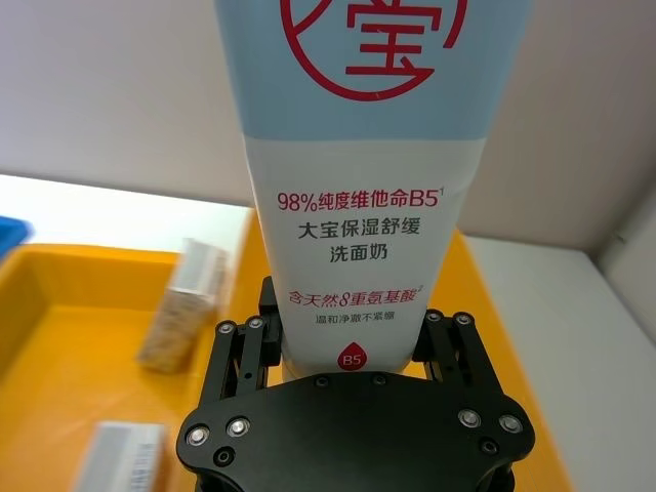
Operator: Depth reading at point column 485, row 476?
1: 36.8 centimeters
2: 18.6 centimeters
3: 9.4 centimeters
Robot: 3: 9.4 centimeters
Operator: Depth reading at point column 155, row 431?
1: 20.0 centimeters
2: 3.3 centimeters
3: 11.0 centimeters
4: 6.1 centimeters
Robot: 1: 20.0 centimeters
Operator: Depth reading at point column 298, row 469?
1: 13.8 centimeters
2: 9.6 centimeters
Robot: 2: 9.6 centimeters
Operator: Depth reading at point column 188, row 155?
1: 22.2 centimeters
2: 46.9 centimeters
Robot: 2: 46.9 centimeters
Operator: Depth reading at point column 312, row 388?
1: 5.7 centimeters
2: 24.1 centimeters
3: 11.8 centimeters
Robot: 3: 11.8 centimeters
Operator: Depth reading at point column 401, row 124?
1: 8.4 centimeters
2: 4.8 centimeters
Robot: 1: 8.4 centimeters
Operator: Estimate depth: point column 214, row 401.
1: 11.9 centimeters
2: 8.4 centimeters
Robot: 1: 11.9 centimeters
